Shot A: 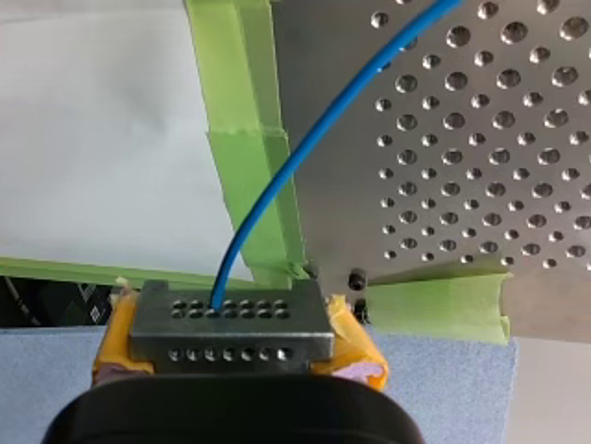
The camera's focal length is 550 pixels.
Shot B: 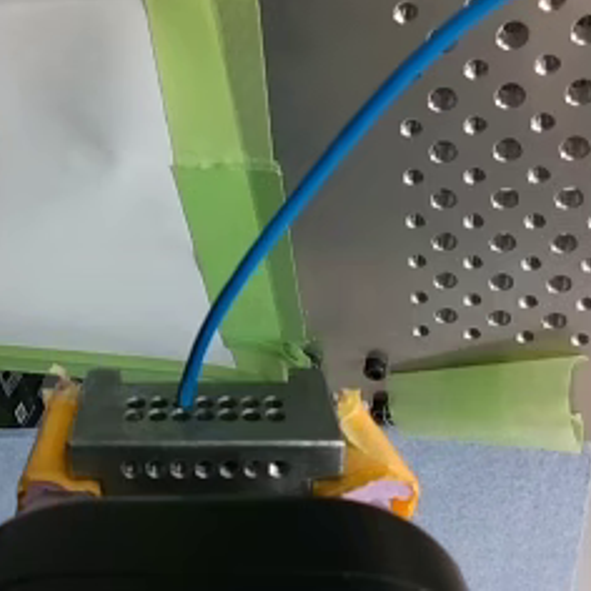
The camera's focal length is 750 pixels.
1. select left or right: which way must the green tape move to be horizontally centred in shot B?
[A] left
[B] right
A
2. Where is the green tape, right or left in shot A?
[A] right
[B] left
A
